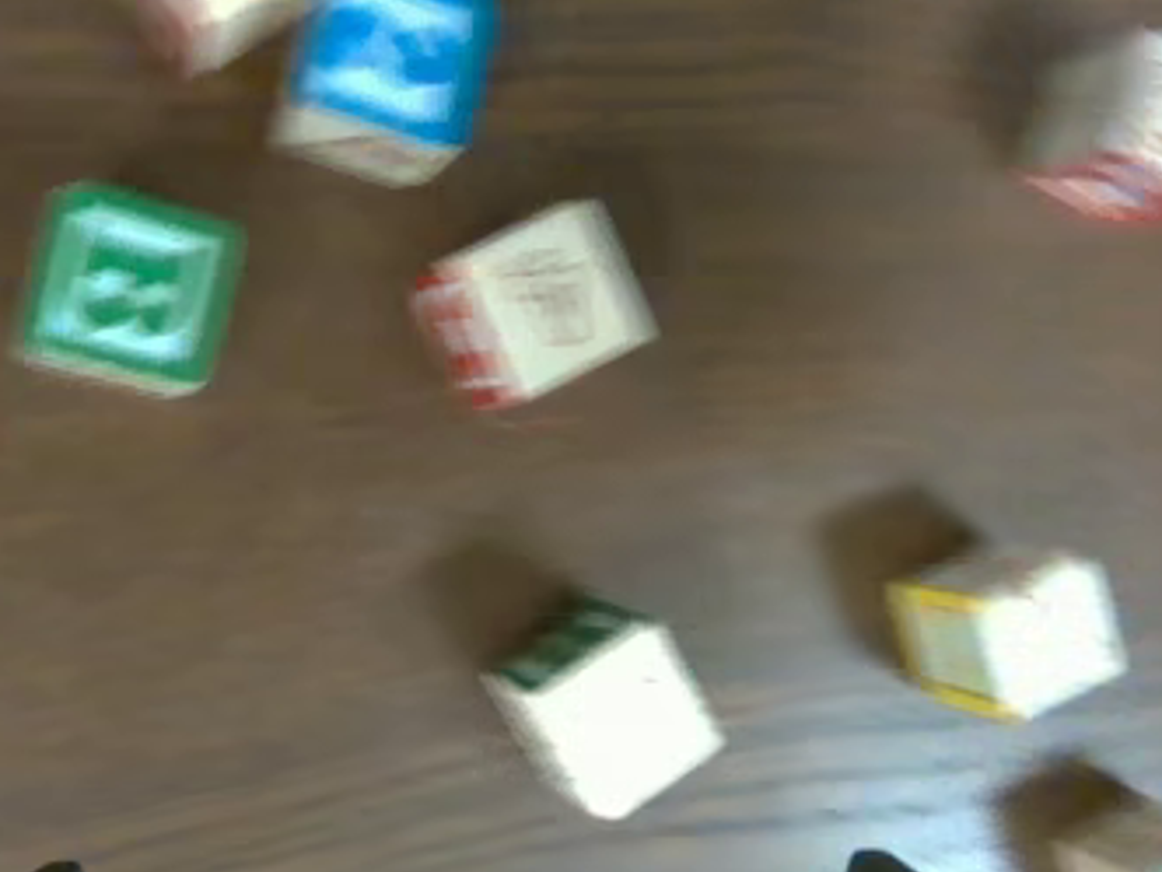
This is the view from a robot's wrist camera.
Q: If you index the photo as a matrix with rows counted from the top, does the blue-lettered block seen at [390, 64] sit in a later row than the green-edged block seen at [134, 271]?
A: no
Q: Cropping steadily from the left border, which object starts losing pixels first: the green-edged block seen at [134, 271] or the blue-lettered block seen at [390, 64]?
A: the green-edged block
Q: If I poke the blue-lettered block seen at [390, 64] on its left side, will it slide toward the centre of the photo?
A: yes
